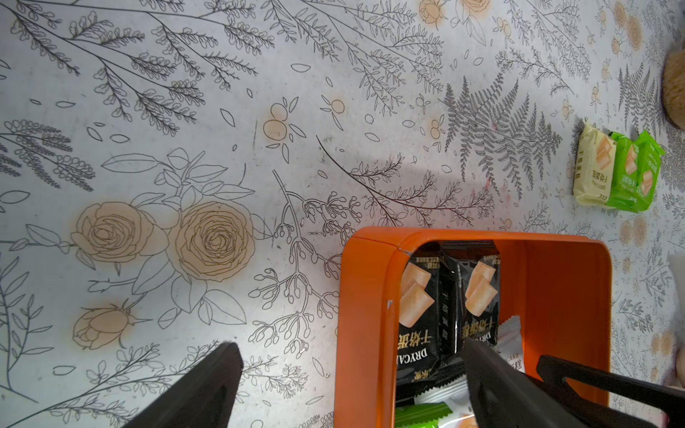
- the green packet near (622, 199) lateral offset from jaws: 12 inches right
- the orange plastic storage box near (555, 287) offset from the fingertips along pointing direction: 4 inches
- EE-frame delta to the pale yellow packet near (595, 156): 10 inches right, then 1 inch up, then 7 inches forward
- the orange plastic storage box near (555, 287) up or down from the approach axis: Down
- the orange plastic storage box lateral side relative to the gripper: Right
